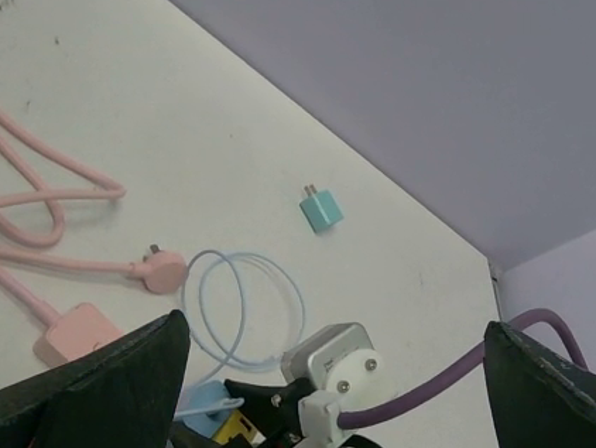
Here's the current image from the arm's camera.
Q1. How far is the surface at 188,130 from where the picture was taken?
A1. Looks like 0.61 meters.

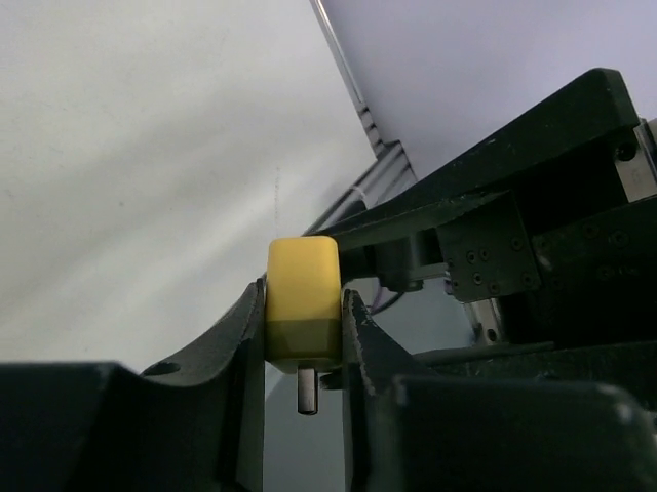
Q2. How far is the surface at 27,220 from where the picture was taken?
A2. Looks like 0.28 meters.

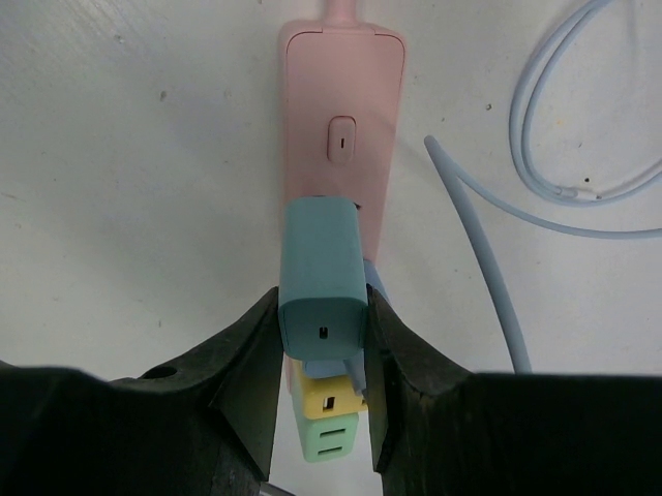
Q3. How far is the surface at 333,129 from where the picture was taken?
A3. Looks like 0.15 meters.

